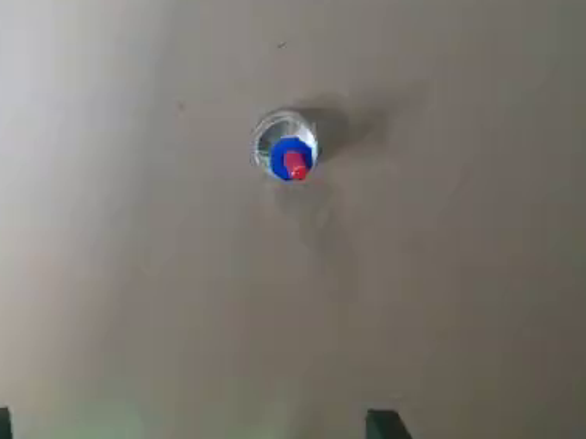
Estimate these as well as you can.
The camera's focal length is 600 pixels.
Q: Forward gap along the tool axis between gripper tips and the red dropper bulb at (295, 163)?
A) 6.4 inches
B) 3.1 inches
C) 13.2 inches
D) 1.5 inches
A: C)
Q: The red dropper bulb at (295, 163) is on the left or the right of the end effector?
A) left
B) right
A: B)
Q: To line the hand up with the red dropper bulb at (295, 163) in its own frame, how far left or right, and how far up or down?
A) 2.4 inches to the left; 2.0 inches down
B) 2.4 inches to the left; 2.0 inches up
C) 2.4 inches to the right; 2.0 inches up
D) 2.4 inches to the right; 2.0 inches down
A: C)
